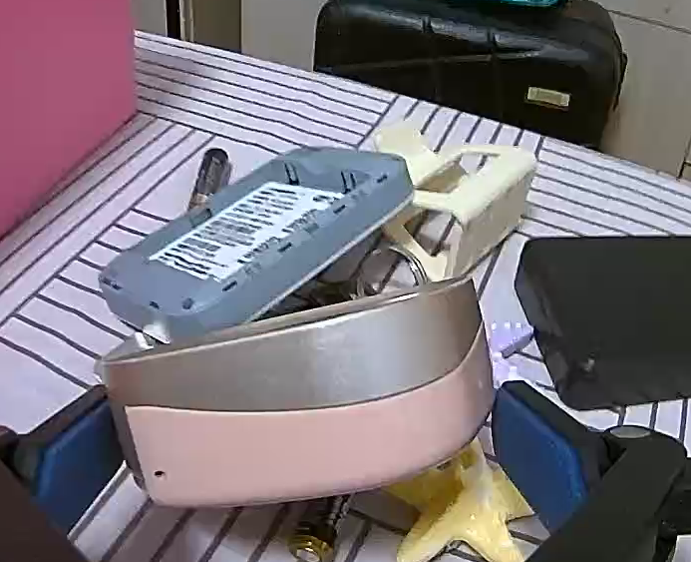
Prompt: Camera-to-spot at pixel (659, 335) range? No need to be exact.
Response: Roughly 217 millimetres

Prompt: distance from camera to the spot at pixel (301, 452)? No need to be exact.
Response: Roughly 112 millimetres

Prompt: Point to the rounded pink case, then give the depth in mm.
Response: (309, 395), 111 millimetres

